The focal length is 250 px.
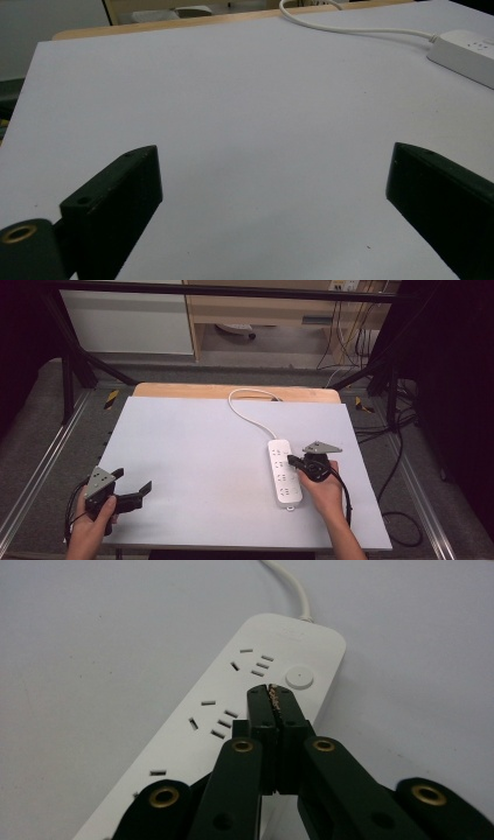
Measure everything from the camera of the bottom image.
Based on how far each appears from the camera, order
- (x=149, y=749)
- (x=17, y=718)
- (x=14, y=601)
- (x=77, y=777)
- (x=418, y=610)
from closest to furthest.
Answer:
1. (x=149, y=749)
2. (x=77, y=777)
3. (x=17, y=718)
4. (x=418, y=610)
5. (x=14, y=601)

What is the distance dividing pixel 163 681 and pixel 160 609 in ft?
0.303

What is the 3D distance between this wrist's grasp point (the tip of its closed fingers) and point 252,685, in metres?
0.030

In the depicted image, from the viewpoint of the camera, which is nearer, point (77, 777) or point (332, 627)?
point (77, 777)

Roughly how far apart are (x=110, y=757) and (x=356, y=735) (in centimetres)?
14.9

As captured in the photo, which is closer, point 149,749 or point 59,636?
point 149,749

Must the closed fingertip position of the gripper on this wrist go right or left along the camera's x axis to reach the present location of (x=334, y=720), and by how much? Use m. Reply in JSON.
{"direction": "right", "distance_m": 0.046}

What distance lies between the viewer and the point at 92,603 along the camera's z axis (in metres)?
0.256

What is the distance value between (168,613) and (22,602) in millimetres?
170

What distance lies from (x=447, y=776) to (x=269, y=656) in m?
0.115

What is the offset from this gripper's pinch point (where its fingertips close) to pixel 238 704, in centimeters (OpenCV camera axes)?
(-1.3, -0.4, 1.9)

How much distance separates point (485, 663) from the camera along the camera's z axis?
173mm

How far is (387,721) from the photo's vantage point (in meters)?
0.154

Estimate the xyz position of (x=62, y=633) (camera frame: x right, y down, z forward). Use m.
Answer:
(-0.169, -0.061, 0.230)

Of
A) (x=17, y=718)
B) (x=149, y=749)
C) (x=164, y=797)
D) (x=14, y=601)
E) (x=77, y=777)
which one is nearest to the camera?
(x=164, y=797)

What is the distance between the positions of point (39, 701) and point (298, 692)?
185 millimetres

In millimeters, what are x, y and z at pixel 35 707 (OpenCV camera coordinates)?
(-152, 6, 181)

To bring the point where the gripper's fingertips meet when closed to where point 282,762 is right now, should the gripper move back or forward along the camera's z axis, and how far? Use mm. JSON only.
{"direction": "back", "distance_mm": 33}

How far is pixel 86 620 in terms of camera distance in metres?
0.239

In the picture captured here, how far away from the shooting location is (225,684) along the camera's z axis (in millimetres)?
140

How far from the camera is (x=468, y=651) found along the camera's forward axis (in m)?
0.180

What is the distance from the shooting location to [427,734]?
0.481 ft

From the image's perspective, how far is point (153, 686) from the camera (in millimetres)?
183

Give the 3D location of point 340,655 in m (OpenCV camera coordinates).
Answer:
(0.054, -0.026, 0.147)

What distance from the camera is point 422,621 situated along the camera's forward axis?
7.99 inches

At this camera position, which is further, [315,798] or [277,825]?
[277,825]
